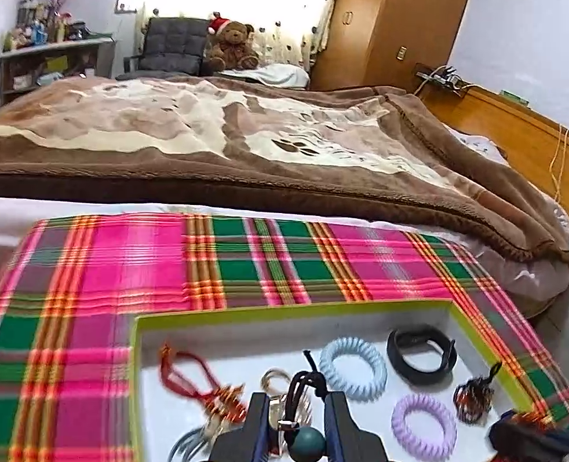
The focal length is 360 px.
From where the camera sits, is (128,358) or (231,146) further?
(231,146)

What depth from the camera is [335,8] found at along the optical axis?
2.23m

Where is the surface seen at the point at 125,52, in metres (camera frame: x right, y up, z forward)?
(-1.105, 1.332, 2.142)

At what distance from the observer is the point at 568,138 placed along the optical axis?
1.11m

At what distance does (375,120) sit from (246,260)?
1430mm

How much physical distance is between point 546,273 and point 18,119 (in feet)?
4.50

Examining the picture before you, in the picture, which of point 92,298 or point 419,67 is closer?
point 92,298

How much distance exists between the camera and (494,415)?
0.23 m

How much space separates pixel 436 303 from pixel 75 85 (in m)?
1.53

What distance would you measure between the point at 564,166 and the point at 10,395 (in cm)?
166.9

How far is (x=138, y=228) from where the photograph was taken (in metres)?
0.35

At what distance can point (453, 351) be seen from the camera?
26.8cm

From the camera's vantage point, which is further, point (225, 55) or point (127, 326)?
point (225, 55)

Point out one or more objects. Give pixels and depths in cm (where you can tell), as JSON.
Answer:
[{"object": "brown blanket", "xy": [215, 143]}, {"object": "red cord charm", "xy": [200, 385]}, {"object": "yellow-green tray", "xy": [302, 311], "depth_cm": 25.9}, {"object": "teal bead", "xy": [306, 446], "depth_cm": 9.8}, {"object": "wooden headboard", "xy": [547, 153], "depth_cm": 120.1}]

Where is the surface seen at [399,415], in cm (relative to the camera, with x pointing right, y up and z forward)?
(8.1, -12.5, 21.3)

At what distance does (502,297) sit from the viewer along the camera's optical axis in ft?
1.29

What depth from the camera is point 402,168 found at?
1016mm

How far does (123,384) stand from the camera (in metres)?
0.20
